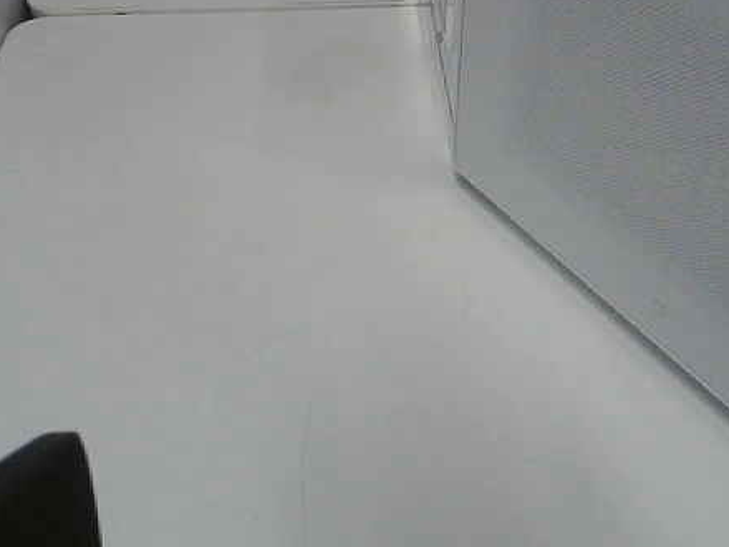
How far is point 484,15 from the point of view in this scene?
1.478 ft

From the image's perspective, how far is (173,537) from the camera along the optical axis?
0.393m

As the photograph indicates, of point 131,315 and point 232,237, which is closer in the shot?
point 131,315

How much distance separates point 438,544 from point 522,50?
256 mm

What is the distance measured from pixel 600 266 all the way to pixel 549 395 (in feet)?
0.269

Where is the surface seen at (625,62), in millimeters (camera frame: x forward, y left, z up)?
(374, -121, 98)

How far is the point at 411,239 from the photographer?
0.520 m

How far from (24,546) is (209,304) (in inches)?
15.41

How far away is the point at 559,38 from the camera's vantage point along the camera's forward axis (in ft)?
1.331

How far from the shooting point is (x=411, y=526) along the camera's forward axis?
0.390 metres

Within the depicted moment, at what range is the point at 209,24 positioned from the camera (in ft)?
2.311

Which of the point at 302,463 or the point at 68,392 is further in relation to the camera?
the point at 68,392

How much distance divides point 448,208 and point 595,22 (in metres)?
0.184

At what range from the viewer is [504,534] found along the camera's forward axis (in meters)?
0.384

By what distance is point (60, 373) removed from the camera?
46.2 cm

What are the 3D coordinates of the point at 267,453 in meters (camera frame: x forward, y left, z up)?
(0.421, 0.049, -0.091)

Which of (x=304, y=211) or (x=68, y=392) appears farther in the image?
(x=304, y=211)

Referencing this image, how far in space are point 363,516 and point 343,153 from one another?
0.902 feet

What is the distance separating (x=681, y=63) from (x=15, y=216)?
1.381ft

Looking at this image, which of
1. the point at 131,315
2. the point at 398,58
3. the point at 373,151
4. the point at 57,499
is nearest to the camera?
the point at 57,499

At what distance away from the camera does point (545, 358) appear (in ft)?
1.479

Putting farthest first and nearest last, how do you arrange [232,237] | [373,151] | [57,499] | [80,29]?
[80,29]
[373,151]
[232,237]
[57,499]

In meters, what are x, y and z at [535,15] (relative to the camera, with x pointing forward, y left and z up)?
(0.413, -0.088, 0.132)
